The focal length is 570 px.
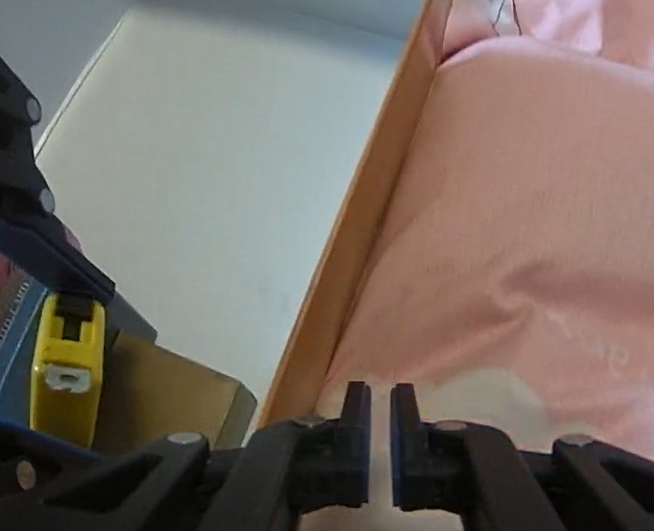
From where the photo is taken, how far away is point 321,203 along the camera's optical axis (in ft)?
0.98

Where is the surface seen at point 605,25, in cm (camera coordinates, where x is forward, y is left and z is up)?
(38.5, -21.2, 18.8)

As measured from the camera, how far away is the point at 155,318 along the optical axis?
277 millimetres

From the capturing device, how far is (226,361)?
268 millimetres

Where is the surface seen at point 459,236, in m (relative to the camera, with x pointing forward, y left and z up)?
(0.250, -0.058, 0.013)

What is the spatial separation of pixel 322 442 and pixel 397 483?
17 mm

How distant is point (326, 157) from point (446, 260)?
0.325 ft

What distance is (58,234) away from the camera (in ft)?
0.52

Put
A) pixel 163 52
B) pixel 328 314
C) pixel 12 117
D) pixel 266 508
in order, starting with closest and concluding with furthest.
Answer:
pixel 266 508 → pixel 12 117 → pixel 328 314 → pixel 163 52

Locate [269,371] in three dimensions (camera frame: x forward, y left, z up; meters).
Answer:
(0.266, 0.027, -0.049)

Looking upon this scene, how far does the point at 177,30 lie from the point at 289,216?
0.16 meters

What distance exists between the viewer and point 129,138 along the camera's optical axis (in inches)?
12.54

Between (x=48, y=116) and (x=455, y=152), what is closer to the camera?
(x=455, y=152)

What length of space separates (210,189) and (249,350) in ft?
0.30

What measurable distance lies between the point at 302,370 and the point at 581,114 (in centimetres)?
20.4

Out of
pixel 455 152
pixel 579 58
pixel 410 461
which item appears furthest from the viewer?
pixel 579 58

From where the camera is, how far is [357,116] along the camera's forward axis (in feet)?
1.05

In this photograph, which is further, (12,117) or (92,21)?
(92,21)

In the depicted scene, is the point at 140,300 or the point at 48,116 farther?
the point at 48,116

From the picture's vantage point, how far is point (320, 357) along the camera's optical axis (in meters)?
0.21

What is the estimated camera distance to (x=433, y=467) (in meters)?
0.10

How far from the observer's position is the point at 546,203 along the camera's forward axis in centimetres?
25.5

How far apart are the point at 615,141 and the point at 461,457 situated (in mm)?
237
